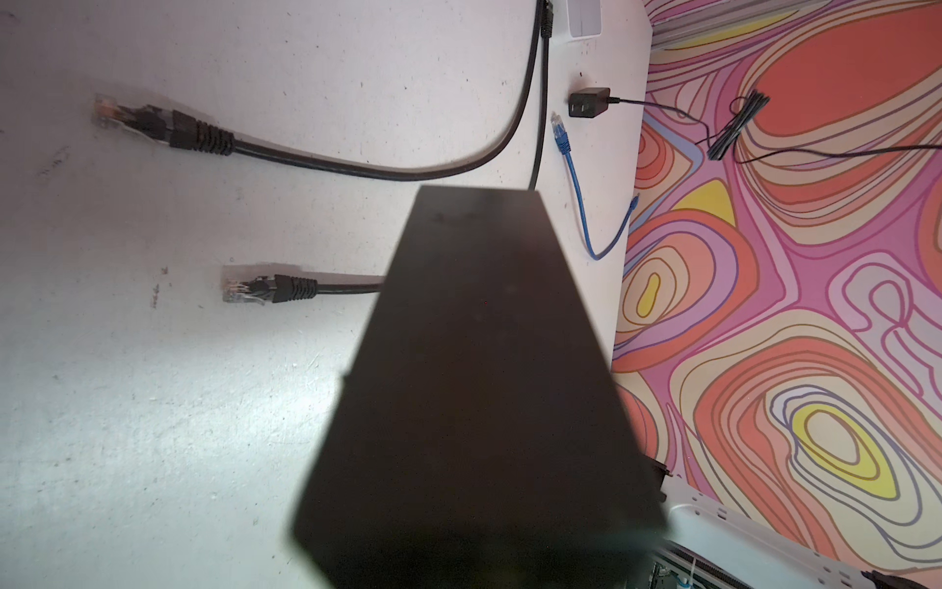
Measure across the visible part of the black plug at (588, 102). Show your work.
Real size ≈ 5.4 cm
Edge pixels: (568, 102), (609, 102)
Size in pixels = 609 - 568 = 41 px
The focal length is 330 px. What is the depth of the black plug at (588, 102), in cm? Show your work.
Distance from the camera = focal length * real size / size in pixels = 330 * 5.4 / 41 = 43.5 cm
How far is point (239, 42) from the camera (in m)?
0.160
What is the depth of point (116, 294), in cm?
13.9
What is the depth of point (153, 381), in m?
0.151
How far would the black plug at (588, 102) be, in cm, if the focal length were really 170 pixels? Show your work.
Distance from the camera = focal length * real size / size in pixels = 170 * 5.4 / 41 = 22.4 cm
